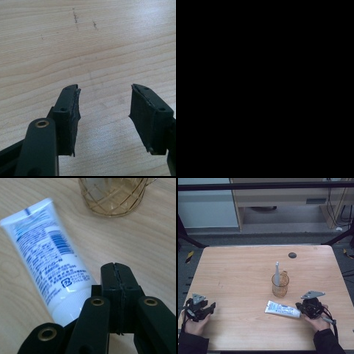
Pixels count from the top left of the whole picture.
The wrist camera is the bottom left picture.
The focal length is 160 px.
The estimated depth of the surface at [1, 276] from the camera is 159 millimeters.
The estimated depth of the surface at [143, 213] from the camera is 173 millimeters.
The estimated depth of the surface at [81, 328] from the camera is 55 millimeters.
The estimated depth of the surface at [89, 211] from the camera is 184 millimeters.
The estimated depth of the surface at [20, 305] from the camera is 144 millimeters.
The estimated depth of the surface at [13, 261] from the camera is 165 millimeters.
